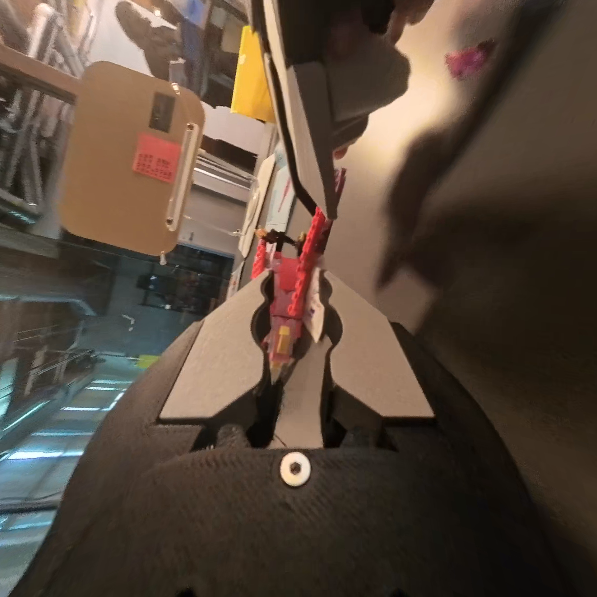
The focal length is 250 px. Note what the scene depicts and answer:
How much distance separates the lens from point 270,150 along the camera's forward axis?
23.36 inches

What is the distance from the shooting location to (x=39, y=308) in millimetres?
3936

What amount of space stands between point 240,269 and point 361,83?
504mm

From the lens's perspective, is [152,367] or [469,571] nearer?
[469,571]

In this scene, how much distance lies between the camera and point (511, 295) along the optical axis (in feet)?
0.30

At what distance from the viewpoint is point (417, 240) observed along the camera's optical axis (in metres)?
0.14

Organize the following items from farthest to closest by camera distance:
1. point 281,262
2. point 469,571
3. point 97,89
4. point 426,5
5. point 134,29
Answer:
1. point 134,29
2. point 97,89
3. point 281,262
4. point 426,5
5. point 469,571

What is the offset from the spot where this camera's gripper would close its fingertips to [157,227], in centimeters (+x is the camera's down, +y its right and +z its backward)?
(-13.3, -29.5, -37.1)

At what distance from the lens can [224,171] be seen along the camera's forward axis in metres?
4.07

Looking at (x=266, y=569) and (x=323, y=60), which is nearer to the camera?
(x=266, y=569)

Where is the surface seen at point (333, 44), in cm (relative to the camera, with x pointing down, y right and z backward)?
(-10.5, 1.4, -10.4)

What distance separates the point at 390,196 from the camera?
0.16 m

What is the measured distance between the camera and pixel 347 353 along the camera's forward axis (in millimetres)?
82

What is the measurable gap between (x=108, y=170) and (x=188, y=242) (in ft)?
12.06

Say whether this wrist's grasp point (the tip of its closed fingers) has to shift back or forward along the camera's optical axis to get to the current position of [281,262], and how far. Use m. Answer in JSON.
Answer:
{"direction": "forward", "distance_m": 0.090}

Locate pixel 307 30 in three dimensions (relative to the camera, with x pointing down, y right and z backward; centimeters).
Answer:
(-10.2, 0.3, -9.5)

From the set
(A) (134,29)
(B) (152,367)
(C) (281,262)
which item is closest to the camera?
(B) (152,367)

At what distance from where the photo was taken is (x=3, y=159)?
2.50 meters

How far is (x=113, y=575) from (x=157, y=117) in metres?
0.67

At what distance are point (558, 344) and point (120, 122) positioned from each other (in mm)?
703

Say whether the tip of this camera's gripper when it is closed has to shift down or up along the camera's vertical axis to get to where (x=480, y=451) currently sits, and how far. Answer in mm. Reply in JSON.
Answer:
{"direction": "down", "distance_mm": 50}

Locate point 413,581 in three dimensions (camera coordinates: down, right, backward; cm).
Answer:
(4.3, 1.7, -3.8)

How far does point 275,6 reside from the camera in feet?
0.31

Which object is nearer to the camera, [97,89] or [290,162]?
[290,162]

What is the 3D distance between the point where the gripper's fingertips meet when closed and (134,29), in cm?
310.4

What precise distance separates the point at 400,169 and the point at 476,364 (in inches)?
4.91

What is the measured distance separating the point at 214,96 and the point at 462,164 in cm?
301.9
